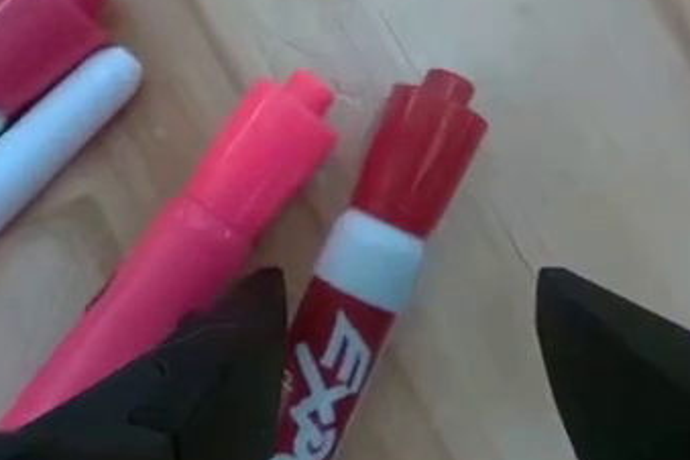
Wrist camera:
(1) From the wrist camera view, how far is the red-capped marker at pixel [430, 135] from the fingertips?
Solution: 25 mm
